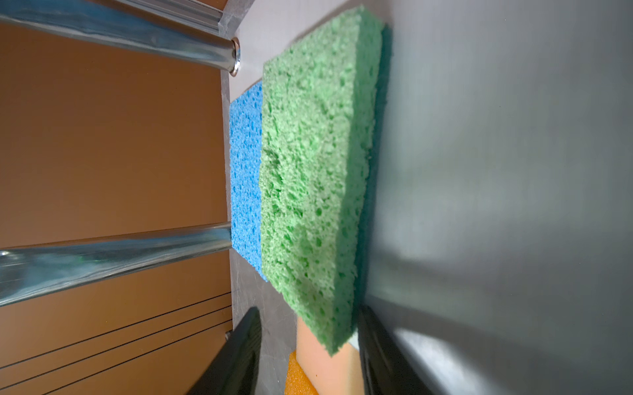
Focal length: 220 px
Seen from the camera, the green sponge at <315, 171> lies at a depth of 0.089 m.
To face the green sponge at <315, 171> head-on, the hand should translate 0.004 m right and 0.054 m up.
